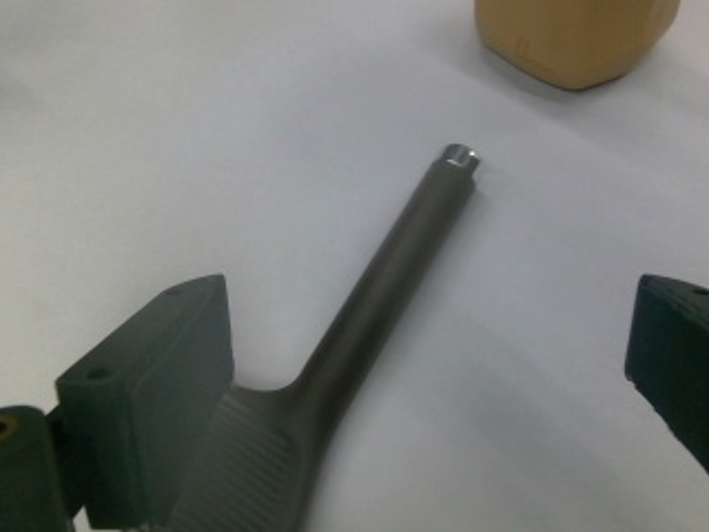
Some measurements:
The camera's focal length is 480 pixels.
Between point (180, 247) and point (379, 382), the one more in the foreground is point (379, 382).
The estimated depth of point (114, 36) from the camera is 27 centimeters.
Taking depth into account, point (610, 169) and the tan cup at (577, 36) are 5 centimeters apart.
Point (510, 207) and point (379, 382) sit about 8 centimeters from each other.
From point (180, 247) to point (253, 322) it is 5 centimeters.
From where the picture was taken, the tan cup at (577, 36) is about 18 centimeters away.
